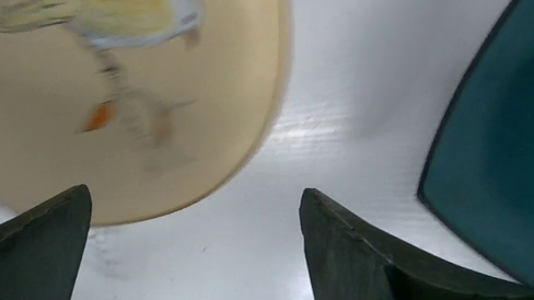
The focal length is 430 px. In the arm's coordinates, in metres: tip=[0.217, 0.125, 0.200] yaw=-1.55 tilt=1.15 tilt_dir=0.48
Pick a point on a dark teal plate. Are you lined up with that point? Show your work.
Dark teal plate: at (486, 180)
Spot straight below the gripper: (405, 190)
Error right in the image ≈ 0.051 m
Error up in the image ≈ 0.006 m
Image right, in the arm's axes = (cos(yaw), sin(yaw)) = (cos(-1.55), sin(-1.55)) = (0.021, -1.000)
Image up, in the arm's axes = (-sin(yaw), cos(yaw)) = (1.000, 0.021)
Move = error right × image right + error up × image up = 0.051 × (0.021, -1.000) + 0.006 × (1.000, 0.021) = (0.007, -0.051) m
New position = tip + move = (0.217, 0.125) + (0.007, -0.051) = (0.224, 0.074) m
Length of the move = √(0.007² + (-0.051)²) = 0.051 m
Lined up (within 0.02 m)? 0.051 ≥ 0.02, so no
